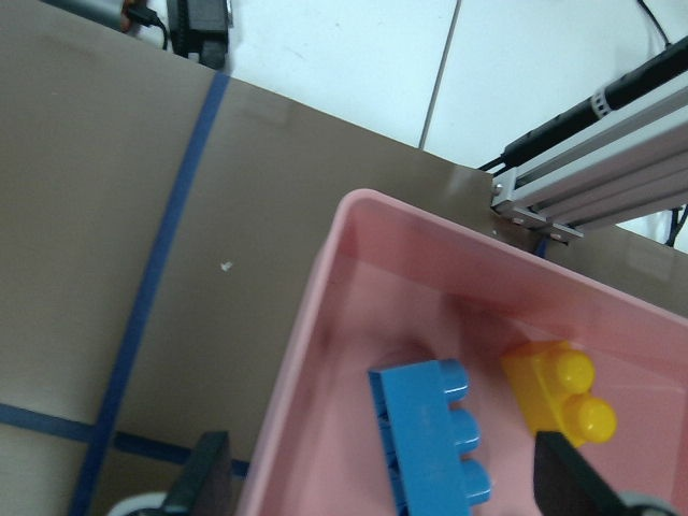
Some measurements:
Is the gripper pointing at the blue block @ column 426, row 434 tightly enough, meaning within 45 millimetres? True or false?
False
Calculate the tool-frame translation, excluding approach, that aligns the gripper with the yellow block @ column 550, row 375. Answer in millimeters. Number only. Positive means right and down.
(114, 32)
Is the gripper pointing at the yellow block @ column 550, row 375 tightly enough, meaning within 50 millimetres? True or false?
False
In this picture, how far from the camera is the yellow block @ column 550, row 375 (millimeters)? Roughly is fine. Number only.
313
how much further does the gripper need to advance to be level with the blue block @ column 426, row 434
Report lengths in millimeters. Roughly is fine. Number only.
130
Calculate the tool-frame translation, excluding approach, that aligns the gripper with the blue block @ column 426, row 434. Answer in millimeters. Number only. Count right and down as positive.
(34, 61)
